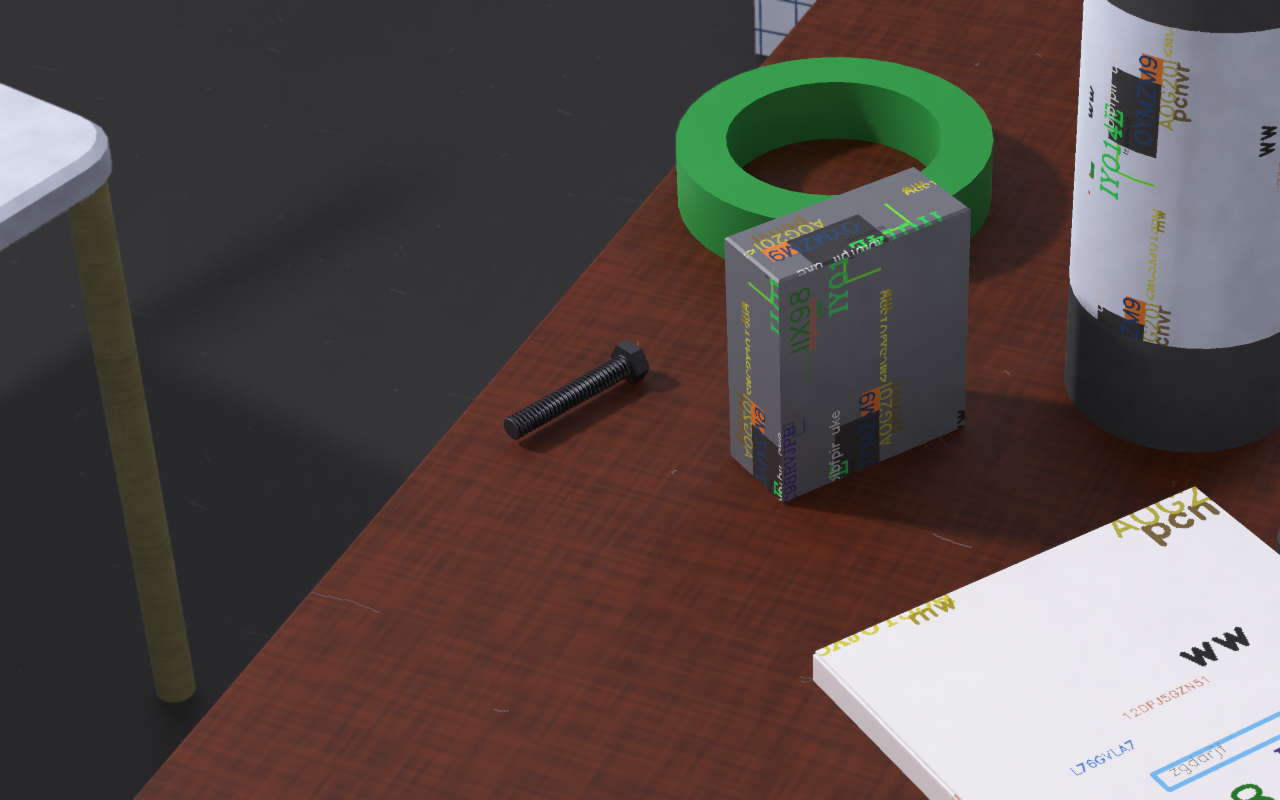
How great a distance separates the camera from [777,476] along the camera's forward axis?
3.011ft

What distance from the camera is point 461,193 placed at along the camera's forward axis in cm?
266.1

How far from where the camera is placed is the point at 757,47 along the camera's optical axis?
2827mm

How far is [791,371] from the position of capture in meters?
0.89

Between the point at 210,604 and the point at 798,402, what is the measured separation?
137.4 cm

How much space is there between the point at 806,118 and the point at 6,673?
123.4 cm

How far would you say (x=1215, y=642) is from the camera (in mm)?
846

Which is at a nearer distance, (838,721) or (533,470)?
(838,721)

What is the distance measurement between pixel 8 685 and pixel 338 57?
90.7cm

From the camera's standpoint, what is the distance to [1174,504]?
0.90m

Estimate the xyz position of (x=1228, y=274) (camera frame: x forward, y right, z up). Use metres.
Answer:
(0.895, 0.177, 0.038)

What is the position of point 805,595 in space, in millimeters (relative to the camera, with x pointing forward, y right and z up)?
(887, 49, -58)

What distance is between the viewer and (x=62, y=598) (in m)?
2.23

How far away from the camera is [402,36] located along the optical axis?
9.495ft

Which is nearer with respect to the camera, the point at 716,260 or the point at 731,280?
the point at 731,280

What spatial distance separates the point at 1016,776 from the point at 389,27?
2182 mm

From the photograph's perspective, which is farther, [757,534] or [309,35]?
[309,35]
